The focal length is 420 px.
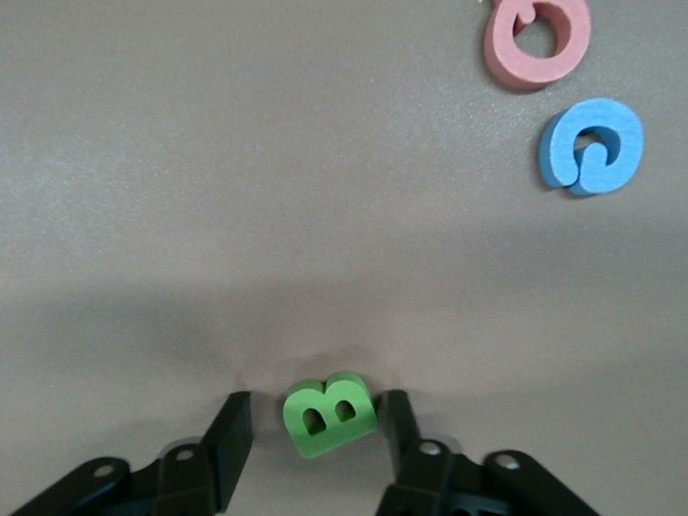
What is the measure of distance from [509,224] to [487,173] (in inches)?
0.77

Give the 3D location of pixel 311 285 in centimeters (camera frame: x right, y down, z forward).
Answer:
(-1.3, 0.9, 15.1)

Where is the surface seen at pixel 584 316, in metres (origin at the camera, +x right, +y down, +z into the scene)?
(0.087, 0.021, 0.151)

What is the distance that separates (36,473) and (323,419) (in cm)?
11.3

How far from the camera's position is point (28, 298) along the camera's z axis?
152 mm

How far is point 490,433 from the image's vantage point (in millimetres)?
156

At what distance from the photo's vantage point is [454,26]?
0.467 ft

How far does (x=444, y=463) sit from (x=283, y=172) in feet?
0.342

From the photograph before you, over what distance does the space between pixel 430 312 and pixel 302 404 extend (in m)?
0.056

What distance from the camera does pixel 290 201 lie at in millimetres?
148

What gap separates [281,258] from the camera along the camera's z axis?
15.0cm

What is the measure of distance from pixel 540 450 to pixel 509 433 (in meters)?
0.014

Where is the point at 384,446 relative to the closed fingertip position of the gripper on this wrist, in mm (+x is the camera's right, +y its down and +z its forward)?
(25, 11, -7)

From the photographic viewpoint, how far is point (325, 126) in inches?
5.73

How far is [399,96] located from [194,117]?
72 mm

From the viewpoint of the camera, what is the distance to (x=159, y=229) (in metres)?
0.149

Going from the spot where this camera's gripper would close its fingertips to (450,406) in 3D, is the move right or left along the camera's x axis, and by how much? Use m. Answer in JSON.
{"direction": "right", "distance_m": 0.050}

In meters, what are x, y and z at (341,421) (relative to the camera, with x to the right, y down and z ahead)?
(-0.002, 0.058, 0.147)

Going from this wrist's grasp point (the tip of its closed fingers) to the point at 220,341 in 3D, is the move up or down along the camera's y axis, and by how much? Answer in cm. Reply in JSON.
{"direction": "up", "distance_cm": 3.0}

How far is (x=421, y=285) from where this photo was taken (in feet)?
0.494

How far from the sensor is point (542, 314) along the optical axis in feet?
0.496

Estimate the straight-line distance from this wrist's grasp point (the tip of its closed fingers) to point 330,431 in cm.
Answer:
1.7
